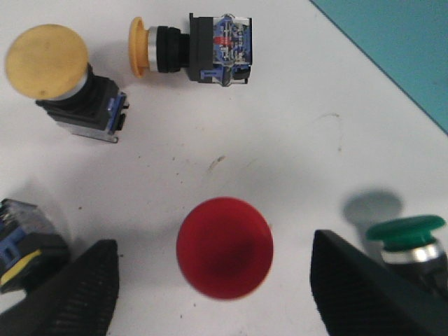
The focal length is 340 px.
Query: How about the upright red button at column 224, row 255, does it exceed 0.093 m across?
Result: no
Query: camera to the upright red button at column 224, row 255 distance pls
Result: Looking through the camera, the upright red button at column 224, row 255 is about 13.4 cm away.
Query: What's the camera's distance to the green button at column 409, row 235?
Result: From the lens, the green button at column 409, row 235 is about 17.1 cm away.
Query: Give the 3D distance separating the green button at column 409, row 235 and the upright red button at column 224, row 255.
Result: The green button at column 409, row 235 and the upright red button at column 224, row 255 are 9.9 cm apart.
